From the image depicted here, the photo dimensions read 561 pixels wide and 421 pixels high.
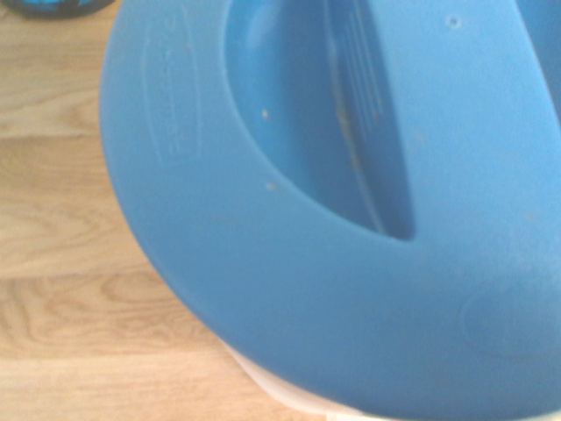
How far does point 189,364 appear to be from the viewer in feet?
1.035

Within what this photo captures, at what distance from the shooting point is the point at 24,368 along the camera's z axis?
1.030 ft

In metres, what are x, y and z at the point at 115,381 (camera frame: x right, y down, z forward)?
(-0.097, 0.103, 0.312)

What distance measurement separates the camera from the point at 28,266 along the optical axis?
0.337 m

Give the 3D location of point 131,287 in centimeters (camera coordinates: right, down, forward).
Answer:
(-9.3, 5.1, 33.3)

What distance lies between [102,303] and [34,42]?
20.8 centimetres

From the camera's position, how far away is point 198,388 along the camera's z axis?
0.311 m

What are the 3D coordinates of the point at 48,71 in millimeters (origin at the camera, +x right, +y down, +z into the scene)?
(-169, -98, 390)

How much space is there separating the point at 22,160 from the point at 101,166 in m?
0.053

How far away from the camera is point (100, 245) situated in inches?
13.48

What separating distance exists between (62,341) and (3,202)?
0.338ft

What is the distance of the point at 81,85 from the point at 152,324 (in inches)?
7.22

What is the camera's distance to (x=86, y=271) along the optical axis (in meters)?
0.336

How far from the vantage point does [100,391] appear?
1.016 ft

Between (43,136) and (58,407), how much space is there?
17.9cm

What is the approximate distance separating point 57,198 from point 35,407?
0.129 meters

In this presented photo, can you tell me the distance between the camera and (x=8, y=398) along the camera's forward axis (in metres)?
0.307

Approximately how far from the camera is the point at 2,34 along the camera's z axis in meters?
0.401
